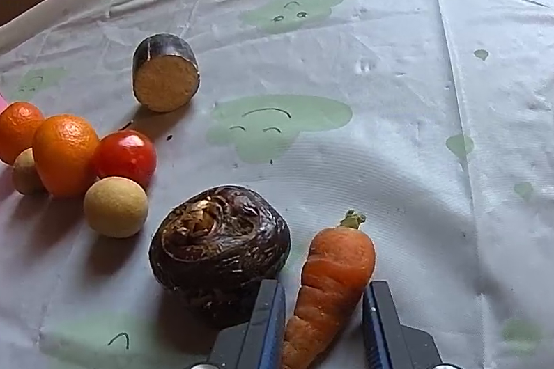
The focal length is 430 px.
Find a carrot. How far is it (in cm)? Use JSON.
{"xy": [338, 268], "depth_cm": 12.1}
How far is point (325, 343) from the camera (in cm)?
11.8
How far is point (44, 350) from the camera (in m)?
0.14
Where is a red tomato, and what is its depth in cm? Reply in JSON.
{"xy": [125, 152], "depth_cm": 17.3}
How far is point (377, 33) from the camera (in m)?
0.22
